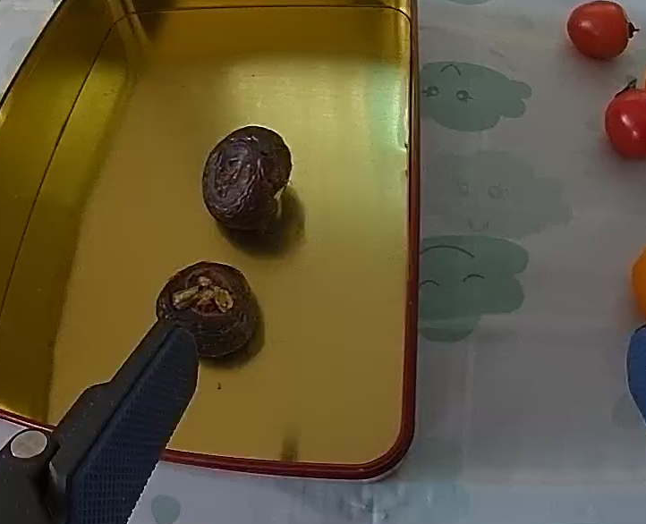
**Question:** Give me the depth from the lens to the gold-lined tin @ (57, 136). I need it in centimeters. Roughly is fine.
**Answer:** Maybe 25cm.

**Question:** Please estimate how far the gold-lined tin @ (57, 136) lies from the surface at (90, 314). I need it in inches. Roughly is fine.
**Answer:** They're about 4in apart.

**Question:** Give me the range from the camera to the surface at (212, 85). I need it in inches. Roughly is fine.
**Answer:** Close to 10in.

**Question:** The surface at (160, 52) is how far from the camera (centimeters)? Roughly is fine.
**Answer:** Somewhere near 27cm.

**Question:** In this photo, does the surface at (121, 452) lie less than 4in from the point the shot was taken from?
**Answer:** Yes

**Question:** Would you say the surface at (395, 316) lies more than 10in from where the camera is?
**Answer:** No

